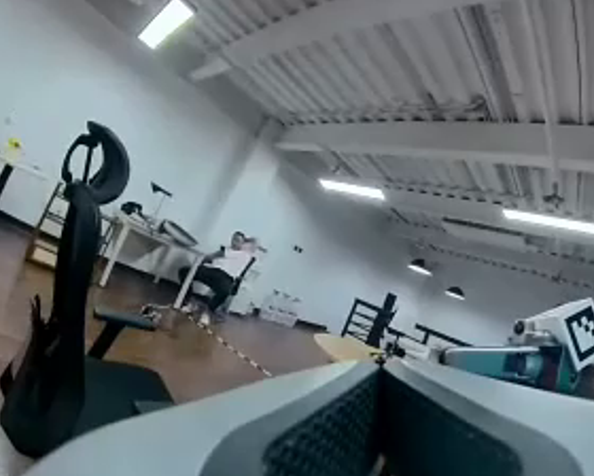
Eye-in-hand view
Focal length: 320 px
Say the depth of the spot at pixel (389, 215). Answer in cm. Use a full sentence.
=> From the viewpoint of this photo, the spot at pixel (389, 215) is 544.2 cm away.
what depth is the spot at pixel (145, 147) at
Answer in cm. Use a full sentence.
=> The range from the camera to the spot at pixel (145, 147) is 401.4 cm.
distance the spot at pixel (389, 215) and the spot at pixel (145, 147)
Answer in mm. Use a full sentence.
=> The distance of the spot at pixel (389, 215) from the spot at pixel (145, 147) is about 3933 mm.
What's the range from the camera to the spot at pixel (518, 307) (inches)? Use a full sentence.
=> The spot at pixel (518, 307) appears at a camera distance of 169.1 in.
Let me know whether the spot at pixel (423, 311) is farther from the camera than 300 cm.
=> yes
